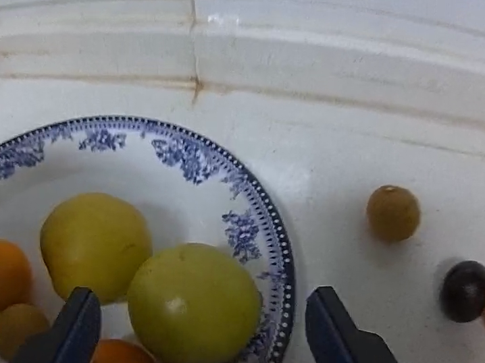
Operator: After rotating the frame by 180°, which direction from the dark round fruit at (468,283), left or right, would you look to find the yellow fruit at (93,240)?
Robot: Right
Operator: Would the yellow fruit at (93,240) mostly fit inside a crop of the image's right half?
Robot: No
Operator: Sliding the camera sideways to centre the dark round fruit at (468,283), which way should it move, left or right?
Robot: Right
